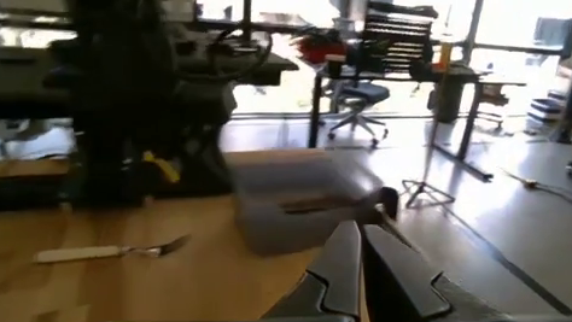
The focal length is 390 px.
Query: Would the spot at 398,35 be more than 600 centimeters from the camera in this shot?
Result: nope
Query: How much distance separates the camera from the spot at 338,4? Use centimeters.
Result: Somewhere near 358.1 centimeters.
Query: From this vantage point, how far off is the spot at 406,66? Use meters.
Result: Roughly 2.493 meters from the viewpoint.
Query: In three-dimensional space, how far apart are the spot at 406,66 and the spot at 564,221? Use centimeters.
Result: roughly 148.1 centimeters
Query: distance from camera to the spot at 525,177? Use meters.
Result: Depth: 3.064 meters.
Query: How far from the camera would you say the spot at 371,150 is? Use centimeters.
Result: 339.1 centimeters from the camera.
